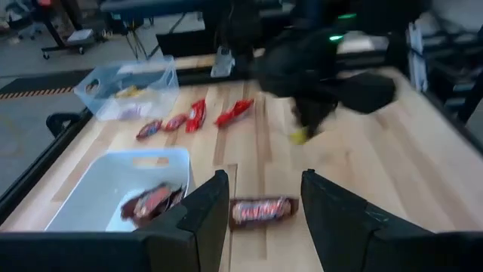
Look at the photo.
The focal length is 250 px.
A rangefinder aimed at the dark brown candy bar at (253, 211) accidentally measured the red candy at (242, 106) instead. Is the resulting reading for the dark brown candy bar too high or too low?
too high
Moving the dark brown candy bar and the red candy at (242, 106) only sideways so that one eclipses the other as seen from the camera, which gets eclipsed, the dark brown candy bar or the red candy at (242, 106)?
the red candy
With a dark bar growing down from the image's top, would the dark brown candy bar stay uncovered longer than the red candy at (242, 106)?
yes
